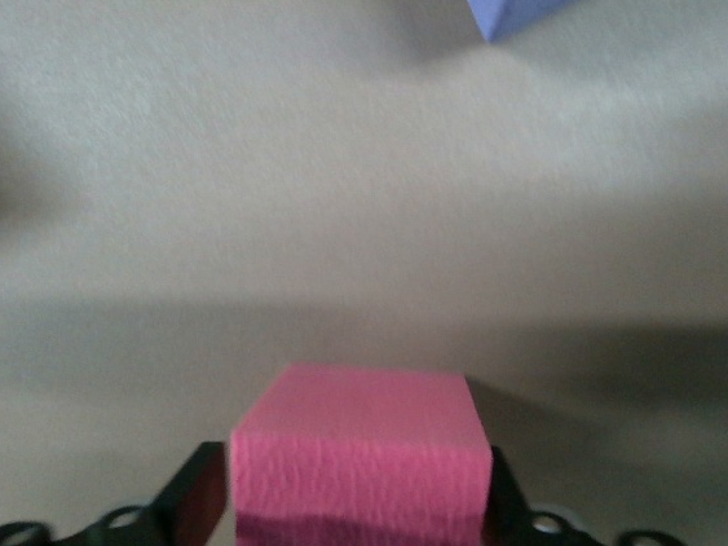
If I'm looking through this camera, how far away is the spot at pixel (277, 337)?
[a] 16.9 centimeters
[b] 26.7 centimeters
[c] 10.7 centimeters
a
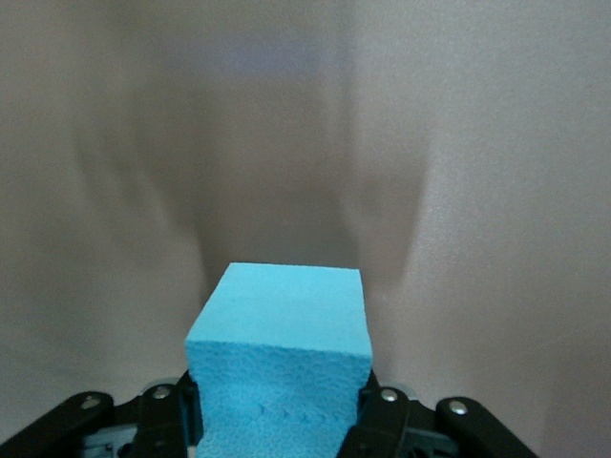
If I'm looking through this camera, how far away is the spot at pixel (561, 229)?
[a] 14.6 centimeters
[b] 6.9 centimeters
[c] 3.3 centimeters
a
